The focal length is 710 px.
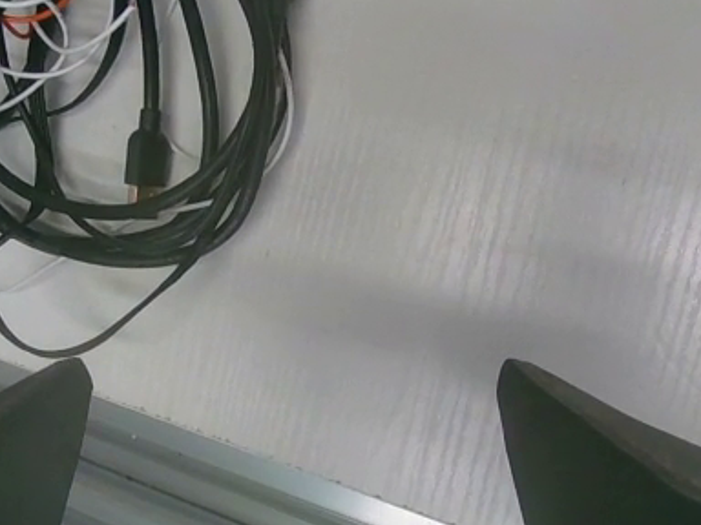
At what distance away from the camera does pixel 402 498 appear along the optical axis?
0.238m

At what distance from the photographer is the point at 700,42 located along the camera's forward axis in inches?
8.28

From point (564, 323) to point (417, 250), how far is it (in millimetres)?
51

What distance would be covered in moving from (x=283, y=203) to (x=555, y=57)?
0.097 meters

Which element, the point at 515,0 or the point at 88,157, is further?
the point at 88,157

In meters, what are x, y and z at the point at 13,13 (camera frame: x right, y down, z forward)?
(-0.120, -0.088, 0.247)

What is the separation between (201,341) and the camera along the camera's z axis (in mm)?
256

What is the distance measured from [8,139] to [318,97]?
0.132 meters

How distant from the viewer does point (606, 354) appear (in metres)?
0.219

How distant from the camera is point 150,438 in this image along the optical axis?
26.5cm

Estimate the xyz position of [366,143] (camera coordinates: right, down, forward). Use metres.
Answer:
(0.005, -0.039, 0.237)

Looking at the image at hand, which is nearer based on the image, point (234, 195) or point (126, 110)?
point (234, 195)

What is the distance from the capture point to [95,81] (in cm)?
26.0

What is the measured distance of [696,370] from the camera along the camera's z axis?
213 millimetres

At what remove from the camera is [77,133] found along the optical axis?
0.268m

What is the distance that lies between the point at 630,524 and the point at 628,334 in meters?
0.133

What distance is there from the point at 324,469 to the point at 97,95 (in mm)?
162

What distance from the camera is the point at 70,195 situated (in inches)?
10.61

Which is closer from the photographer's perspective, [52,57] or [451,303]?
[451,303]

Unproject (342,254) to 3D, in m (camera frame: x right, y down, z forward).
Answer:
(-0.003, -0.003, 0.241)

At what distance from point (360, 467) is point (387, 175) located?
0.324ft

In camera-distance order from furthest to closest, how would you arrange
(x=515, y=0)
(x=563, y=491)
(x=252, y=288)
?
(x=252, y=288), (x=515, y=0), (x=563, y=491)

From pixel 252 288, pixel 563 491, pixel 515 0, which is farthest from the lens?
pixel 252 288
